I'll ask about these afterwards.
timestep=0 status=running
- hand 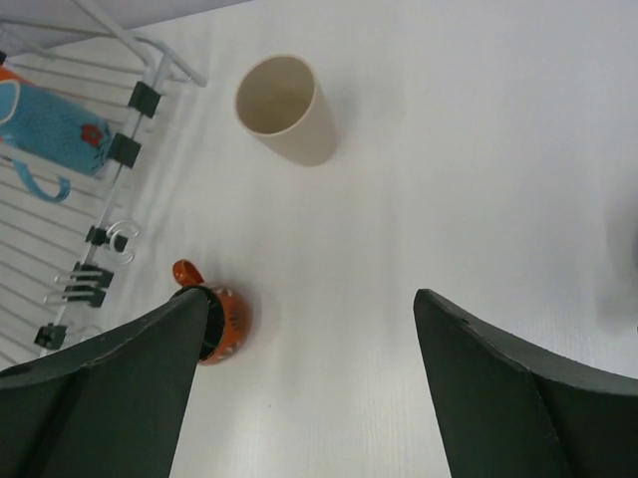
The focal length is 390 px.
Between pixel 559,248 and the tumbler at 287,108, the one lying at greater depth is the tumbler at 287,108.
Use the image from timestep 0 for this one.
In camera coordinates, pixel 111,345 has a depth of 3.5 inches.
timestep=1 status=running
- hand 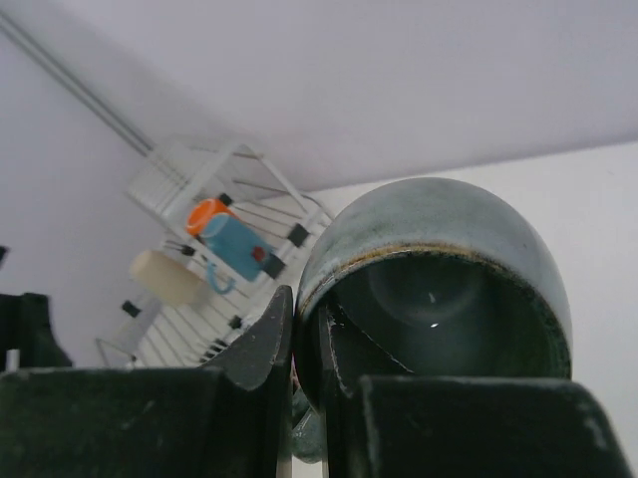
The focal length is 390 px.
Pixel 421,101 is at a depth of 20.8 inches.
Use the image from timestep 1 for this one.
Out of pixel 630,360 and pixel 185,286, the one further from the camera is pixel 185,286.
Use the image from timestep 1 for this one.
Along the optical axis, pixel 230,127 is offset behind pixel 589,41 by 13.4 inches.
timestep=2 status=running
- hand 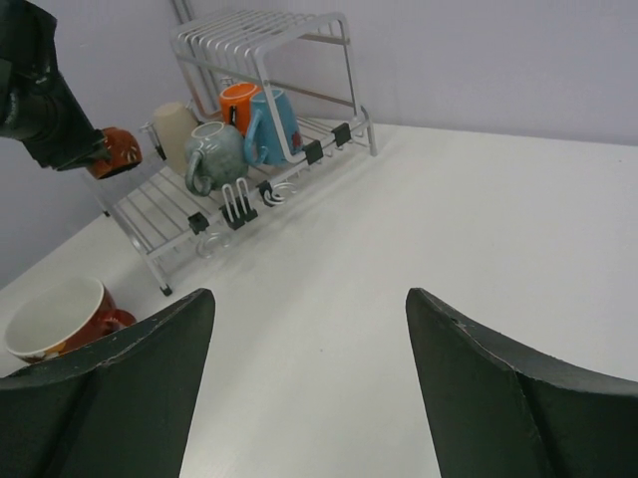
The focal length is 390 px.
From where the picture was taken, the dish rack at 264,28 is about 22.0 inches away.
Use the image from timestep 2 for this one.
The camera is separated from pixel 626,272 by 16.5 inches.
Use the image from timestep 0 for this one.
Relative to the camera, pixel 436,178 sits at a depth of 15.1 inches.
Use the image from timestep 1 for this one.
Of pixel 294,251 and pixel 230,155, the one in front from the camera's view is pixel 230,155.
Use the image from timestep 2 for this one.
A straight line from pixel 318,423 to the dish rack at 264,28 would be 20.6 inches long.
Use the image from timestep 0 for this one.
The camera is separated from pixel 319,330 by 15.4 inches.
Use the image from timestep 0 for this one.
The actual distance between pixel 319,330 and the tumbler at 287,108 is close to 8.9 inches.
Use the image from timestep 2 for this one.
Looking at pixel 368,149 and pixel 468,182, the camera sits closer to pixel 468,182.
